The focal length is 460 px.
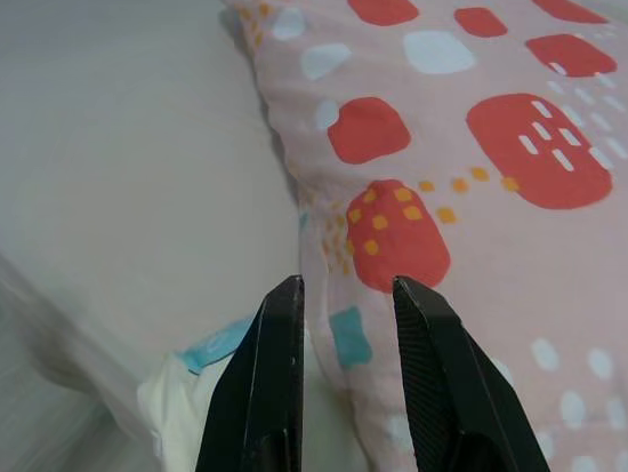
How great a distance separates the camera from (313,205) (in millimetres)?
337

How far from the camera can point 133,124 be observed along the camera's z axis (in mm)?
509

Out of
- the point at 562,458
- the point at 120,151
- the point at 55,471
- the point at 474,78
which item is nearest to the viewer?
the point at 562,458

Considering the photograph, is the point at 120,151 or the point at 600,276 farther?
the point at 120,151

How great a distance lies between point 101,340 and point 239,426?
349 millimetres

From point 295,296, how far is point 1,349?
98.3 centimetres

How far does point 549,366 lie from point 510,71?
203 millimetres

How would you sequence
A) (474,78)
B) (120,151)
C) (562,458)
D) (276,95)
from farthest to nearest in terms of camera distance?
(120,151), (276,95), (474,78), (562,458)

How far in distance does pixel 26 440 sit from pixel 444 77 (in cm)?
90.3

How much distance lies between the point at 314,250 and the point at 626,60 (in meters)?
0.259

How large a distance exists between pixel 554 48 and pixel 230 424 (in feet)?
1.202

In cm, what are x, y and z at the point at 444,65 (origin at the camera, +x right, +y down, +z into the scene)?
(9.1, -11.8, 32.4)

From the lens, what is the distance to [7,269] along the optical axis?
42.7 cm

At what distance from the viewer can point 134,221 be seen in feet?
1.420

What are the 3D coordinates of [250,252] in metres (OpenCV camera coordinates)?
(-0.056, 0.014, 0.408)

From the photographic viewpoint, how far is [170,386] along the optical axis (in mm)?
285

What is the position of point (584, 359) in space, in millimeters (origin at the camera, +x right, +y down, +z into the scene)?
(122, 56, 213)

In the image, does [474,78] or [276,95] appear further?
[276,95]

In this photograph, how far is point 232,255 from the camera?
0.407 metres

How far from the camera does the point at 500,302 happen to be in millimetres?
226

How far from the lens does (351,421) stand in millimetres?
278

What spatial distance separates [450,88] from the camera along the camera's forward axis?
1.013 ft

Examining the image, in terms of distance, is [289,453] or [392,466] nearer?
[289,453]
